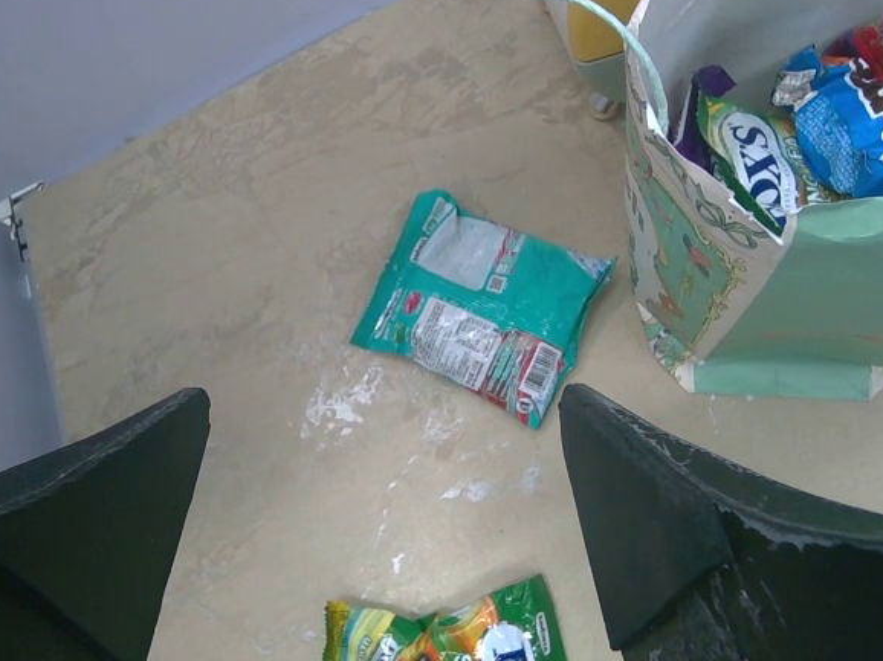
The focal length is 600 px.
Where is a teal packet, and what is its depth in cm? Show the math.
Pixel: (480, 301)
Endpoints: (390, 259), (577, 345)
Span in pixels = √((577 - 390)² + (345 - 259)²) = 206 px
Real span ≈ 14.9 cm
Depth = focal length · real span / span in pixels = 600 · 14.9 / 206 = 43.4 cm
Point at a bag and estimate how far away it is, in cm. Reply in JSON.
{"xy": [749, 310], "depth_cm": 26.3}
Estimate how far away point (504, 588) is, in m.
0.363
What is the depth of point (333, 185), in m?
0.520
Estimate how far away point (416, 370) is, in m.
0.448
